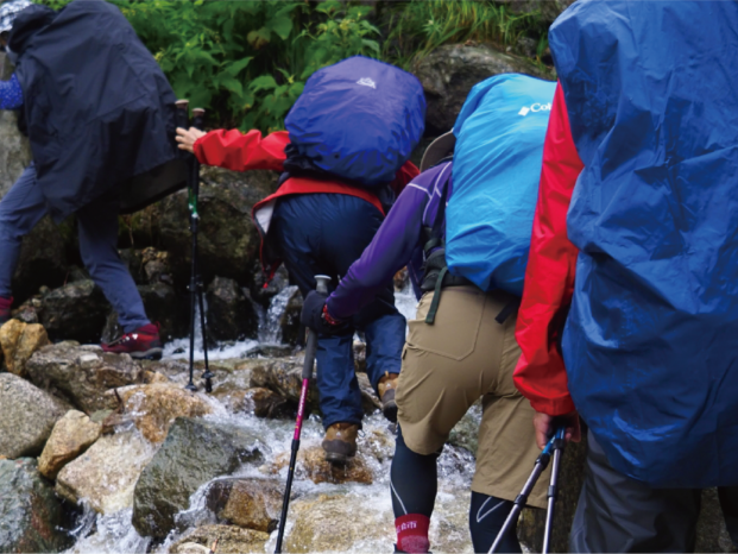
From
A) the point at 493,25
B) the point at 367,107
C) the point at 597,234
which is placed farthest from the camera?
the point at 493,25

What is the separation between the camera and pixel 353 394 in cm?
461

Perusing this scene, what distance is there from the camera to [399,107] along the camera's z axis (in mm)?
4538

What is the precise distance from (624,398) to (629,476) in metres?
0.20

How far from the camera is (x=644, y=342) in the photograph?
6.27 ft

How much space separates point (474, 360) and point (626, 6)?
127 cm

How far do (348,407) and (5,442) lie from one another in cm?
244

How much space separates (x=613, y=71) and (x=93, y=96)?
15.4 feet

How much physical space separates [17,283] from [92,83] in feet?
7.63

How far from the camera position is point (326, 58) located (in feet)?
28.1

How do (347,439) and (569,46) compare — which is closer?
(569,46)

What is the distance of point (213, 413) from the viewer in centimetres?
552

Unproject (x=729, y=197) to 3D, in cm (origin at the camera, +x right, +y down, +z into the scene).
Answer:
(72, -16, 180)

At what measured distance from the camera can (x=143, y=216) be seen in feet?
27.2

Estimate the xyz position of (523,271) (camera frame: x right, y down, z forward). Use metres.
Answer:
(0.46, -0.02, 2.64)

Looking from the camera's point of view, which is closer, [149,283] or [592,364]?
[592,364]

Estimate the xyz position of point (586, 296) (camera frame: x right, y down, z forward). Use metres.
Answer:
(0.50, 0.05, 2.05)

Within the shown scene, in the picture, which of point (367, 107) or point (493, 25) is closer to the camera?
point (367, 107)

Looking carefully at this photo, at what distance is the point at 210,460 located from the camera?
15.4 feet

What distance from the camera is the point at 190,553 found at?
13.1 feet

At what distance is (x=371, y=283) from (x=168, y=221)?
4.93 metres

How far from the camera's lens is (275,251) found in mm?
4976

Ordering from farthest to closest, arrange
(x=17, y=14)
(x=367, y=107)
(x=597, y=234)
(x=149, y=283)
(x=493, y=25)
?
(x=493, y=25) → (x=149, y=283) → (x=17, y=14) → (x=367, y=107) → (x=597, y=234)
